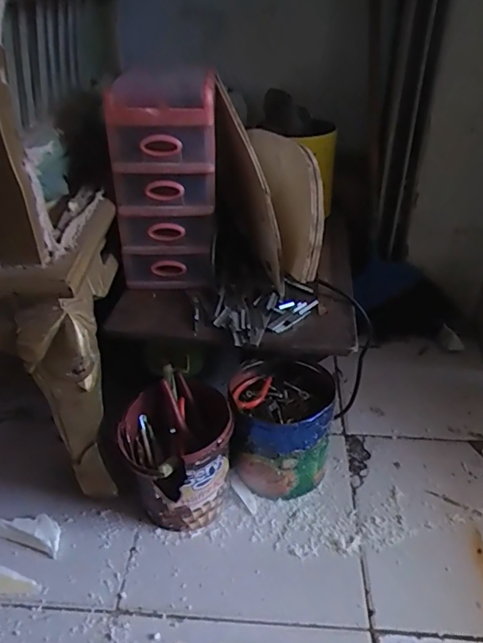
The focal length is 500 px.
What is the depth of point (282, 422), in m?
0.660
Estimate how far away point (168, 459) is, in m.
0.608
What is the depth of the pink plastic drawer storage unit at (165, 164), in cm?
70.2
